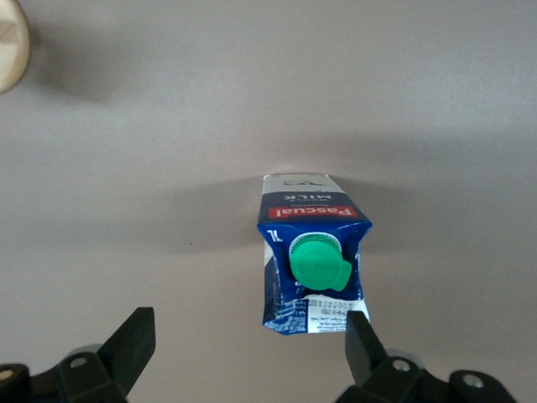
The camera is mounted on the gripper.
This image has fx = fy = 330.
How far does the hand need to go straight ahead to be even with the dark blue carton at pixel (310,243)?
1 inch

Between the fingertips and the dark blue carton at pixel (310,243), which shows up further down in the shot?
the fingertips

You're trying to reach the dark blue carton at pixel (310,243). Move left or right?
right

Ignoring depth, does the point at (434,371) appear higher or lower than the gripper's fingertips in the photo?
lower

